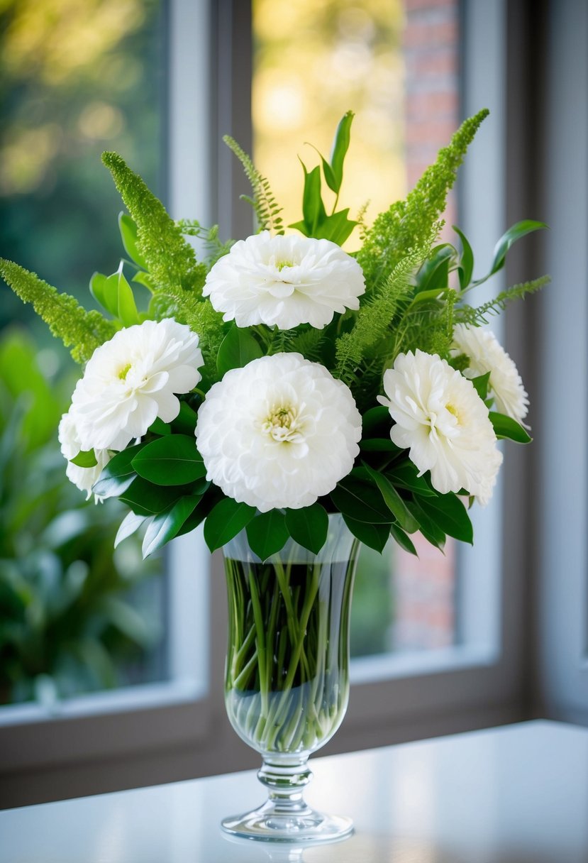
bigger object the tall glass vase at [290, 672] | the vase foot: the tall glass vase
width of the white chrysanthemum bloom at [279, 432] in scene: 11.3 cm
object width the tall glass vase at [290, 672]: 9.0 cm
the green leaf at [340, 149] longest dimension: 6.4 cm
